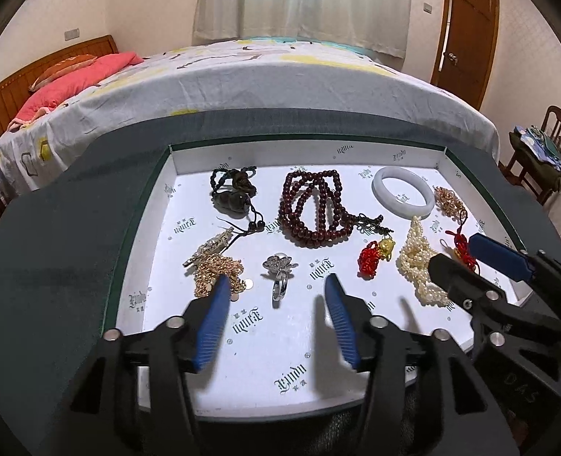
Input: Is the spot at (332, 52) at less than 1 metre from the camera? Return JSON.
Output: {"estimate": true}
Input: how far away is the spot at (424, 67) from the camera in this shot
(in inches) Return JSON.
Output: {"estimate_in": 50.3}
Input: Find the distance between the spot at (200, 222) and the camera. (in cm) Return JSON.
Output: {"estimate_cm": 16.7}
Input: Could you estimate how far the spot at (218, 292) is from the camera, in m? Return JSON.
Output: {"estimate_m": 0.100}
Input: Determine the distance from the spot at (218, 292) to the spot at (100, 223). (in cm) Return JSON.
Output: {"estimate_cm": 16.0}
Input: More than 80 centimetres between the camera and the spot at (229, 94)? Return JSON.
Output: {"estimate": false}
